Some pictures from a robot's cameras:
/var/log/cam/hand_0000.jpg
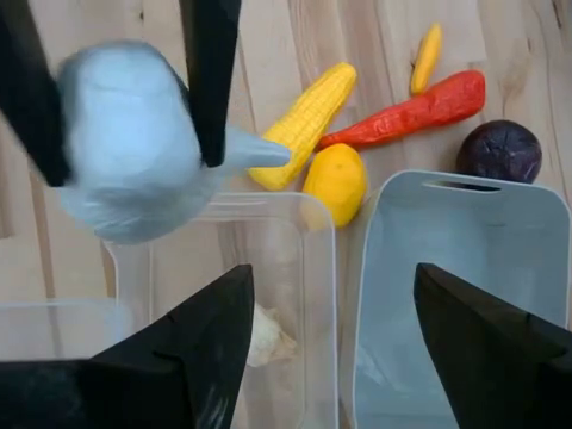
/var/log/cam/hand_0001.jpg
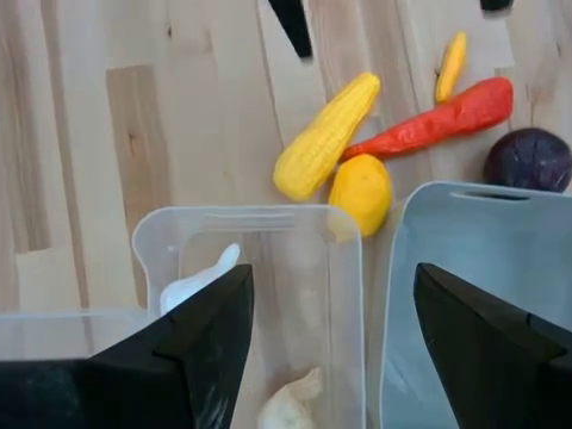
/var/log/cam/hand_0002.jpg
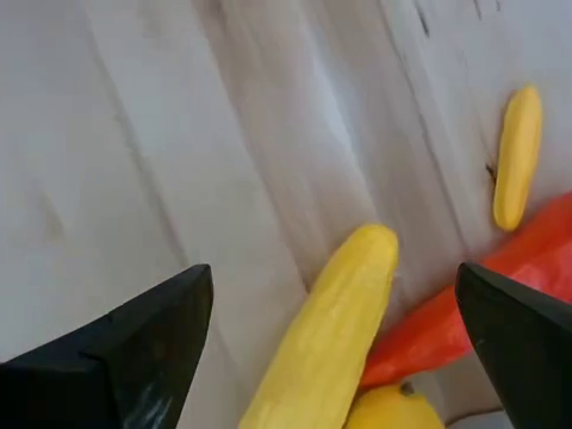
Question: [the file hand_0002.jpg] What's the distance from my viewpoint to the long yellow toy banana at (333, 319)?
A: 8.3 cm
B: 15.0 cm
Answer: B

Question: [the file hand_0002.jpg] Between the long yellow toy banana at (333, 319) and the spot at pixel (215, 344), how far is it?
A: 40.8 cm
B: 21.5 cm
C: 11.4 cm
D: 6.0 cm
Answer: D

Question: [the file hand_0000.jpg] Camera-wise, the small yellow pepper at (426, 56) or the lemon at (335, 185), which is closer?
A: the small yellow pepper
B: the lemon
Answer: B

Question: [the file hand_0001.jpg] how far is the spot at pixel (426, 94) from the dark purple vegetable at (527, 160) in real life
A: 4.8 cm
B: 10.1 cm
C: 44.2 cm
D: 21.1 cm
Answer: B

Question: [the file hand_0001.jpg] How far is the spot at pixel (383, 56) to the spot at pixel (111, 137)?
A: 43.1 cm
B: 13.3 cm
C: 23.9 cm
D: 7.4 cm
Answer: C

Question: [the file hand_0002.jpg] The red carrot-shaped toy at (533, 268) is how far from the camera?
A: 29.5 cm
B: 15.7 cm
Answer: B

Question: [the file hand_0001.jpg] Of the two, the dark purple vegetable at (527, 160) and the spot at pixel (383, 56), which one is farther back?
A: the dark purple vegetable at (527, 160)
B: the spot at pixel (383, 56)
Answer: B

